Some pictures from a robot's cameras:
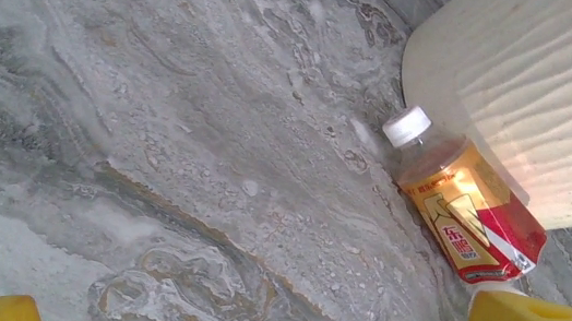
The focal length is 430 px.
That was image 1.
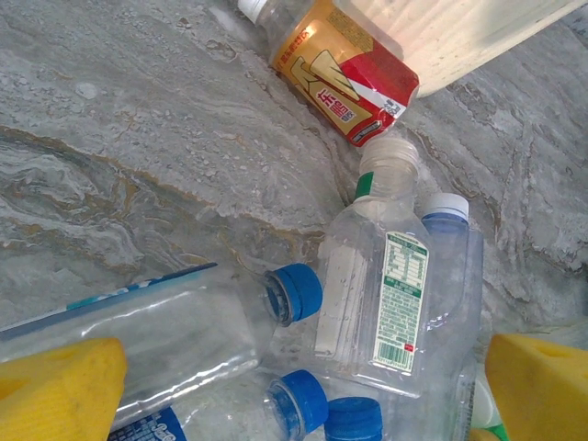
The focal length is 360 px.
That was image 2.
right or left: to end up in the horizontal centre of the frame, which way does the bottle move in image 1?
left
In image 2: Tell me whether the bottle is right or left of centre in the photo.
left
